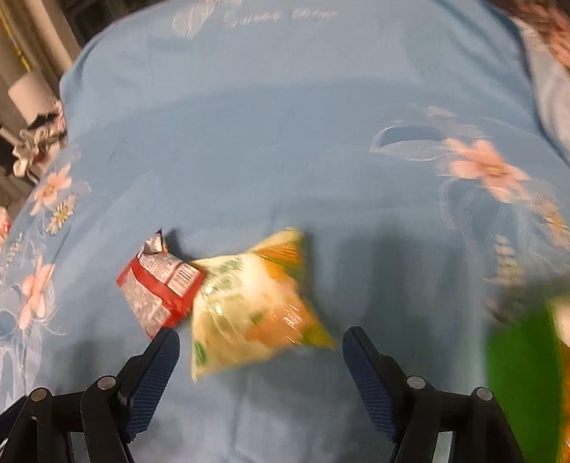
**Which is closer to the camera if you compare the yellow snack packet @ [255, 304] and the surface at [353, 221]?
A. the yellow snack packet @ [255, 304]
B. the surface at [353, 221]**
A. the yellow snack packet @ [255, 304]

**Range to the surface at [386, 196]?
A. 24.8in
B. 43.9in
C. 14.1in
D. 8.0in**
D. 8.0in

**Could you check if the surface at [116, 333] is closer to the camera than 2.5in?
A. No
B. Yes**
A. No

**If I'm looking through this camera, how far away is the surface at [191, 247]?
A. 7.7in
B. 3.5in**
A. 7.7in

